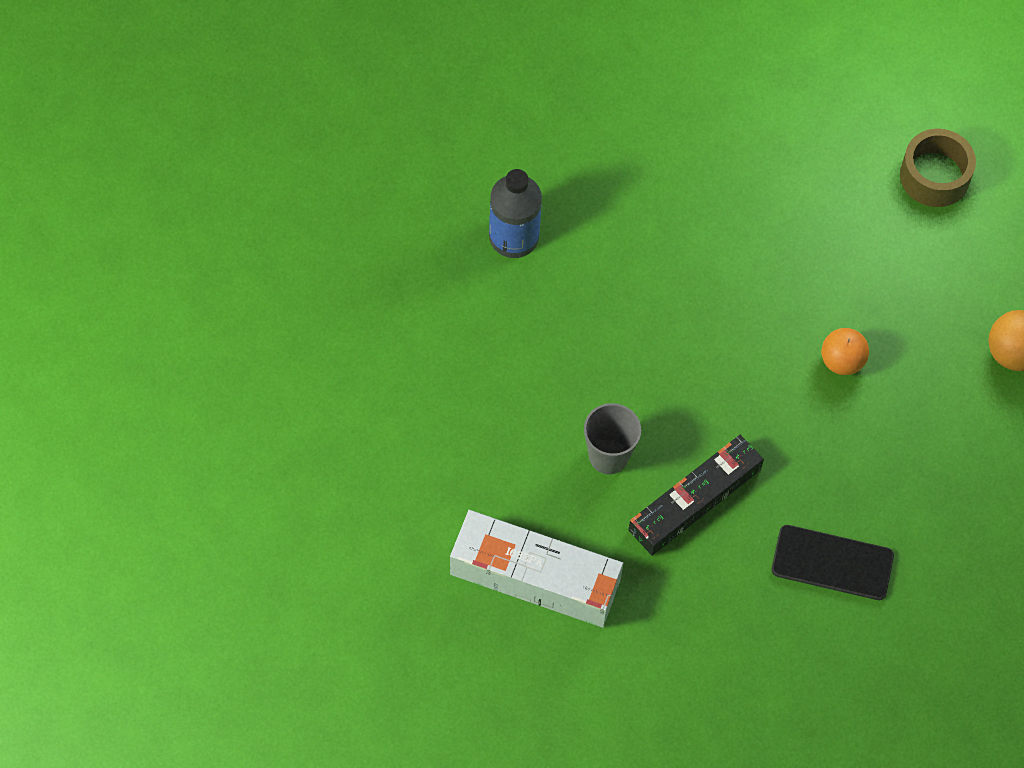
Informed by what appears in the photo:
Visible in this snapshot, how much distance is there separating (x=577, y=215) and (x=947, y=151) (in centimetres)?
52.8

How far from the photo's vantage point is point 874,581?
11.660 ft

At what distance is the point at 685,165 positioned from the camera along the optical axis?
3.820 metres

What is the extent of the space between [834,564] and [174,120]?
1.110 metres

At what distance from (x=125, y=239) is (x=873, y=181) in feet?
3.408

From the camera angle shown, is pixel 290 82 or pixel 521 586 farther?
pixel 290 82

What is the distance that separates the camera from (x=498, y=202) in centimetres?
365.1

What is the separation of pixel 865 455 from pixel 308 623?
771 mm

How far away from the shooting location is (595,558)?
3.497 m

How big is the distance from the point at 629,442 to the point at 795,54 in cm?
67.0

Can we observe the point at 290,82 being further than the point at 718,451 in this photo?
Yes

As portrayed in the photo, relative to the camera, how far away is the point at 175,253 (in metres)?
3.742

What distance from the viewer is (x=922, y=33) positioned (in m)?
3.922

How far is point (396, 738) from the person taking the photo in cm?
345.7

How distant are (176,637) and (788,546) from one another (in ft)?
2.628

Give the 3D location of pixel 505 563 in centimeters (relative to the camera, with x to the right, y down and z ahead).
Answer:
(-0.8, 22.9, 349.1)

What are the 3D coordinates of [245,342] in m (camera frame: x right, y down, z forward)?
(-0.359, -0.056, 3.687)

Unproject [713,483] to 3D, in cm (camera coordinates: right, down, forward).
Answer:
(26.3, 13.0, 357.6)

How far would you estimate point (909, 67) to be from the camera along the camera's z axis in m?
3.897

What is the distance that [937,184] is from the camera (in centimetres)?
376.2
